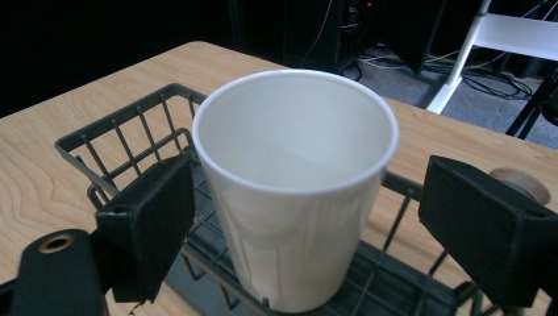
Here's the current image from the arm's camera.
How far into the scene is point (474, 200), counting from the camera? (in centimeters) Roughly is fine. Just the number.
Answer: 7
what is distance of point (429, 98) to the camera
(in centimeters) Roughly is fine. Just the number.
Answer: 148
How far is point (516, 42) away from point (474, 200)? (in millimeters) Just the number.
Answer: 1688
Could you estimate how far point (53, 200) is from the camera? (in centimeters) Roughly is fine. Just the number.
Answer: 27
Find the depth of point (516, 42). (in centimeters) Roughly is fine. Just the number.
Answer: 129
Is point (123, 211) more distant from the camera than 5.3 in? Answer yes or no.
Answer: no
